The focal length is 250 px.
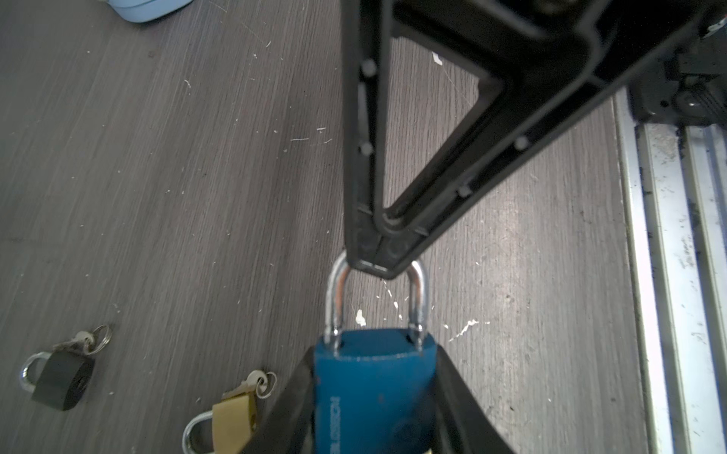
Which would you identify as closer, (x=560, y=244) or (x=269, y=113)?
(x=560, y=244)

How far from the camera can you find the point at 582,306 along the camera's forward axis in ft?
0.60

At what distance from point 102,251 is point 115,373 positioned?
96 mm

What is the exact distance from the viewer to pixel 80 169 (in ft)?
0.80

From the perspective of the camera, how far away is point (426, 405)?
0.08 metres

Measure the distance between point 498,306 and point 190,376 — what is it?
0.776 feet

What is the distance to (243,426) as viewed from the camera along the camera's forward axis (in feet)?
0.56

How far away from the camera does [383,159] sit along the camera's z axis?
0.06 m

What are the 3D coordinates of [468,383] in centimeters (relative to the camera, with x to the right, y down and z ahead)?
(6.6, 10.8, 17.7)

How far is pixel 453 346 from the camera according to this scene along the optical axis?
183mm

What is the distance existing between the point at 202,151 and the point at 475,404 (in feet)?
0.90

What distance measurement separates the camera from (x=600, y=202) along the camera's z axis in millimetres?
198

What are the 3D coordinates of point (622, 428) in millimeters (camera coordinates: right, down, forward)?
(161, 129, 164)

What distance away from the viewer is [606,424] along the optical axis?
0.17 metres

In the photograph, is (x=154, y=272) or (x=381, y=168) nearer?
(x=381, y=168)

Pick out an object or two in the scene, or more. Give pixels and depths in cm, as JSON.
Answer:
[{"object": "blue padlock", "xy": [374, 397], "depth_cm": 7.4}]

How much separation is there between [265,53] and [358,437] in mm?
302

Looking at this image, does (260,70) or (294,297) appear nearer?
(294,297)
